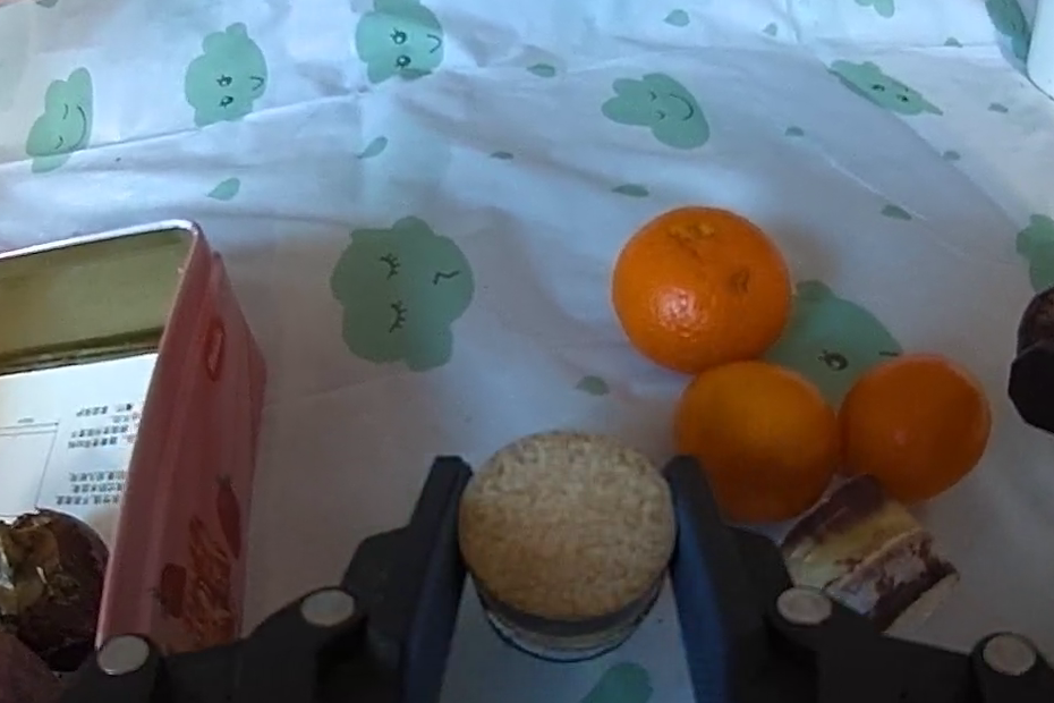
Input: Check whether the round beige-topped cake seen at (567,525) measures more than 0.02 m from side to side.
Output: Yes
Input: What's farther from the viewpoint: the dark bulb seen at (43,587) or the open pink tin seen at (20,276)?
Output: The open pink tin
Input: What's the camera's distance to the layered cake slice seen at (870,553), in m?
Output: Roughly 0.111 m
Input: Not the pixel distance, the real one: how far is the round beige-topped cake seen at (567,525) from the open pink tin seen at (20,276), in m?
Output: Roughly 0.172 m
